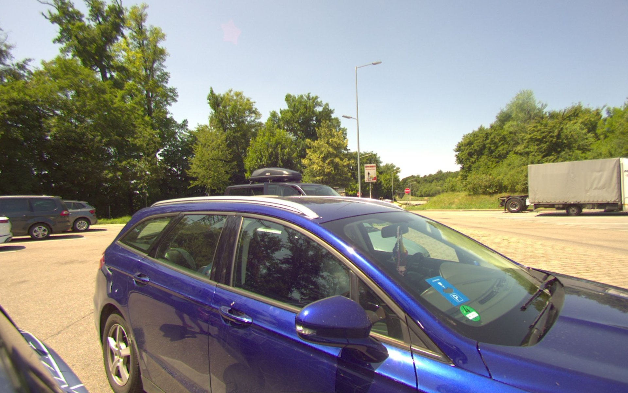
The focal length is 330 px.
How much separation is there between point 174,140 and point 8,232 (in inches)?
1262

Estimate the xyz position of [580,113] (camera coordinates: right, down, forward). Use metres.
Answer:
(33.83, -9.99, 40.75)

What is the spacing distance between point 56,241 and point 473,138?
49863mm

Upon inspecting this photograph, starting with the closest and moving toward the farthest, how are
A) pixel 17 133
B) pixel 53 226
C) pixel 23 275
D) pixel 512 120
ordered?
pixel 23 275, pixel 53 226, pixel 17 133, pixel 512 120

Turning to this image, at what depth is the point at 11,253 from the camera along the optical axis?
9460 mm

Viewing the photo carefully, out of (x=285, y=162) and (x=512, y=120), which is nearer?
(x=285, y=162)

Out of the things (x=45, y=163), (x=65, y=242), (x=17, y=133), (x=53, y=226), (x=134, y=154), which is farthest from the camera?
(x=134, y=154)

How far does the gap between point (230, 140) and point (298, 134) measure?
35.2 meters

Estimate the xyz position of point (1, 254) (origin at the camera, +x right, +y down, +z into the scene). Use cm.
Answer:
(-879, 164, 931)

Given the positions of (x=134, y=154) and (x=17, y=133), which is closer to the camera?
(x=17, y=133)

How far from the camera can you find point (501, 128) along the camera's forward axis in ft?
160

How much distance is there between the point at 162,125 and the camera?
121 ft

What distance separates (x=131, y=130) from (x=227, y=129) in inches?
734

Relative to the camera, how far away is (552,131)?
1375 inches

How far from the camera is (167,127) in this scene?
3722 centimetres

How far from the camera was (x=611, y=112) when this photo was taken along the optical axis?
120 ft

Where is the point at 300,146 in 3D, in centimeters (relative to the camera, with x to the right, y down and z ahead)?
(-193, -998, 6905)

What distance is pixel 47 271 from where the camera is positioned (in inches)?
278

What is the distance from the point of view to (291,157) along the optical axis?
37240mm

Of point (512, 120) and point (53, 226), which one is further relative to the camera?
point (512, 120)

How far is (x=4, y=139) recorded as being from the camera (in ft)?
68.2

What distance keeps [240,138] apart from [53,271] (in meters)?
47.5

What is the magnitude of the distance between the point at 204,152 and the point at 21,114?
12691mm
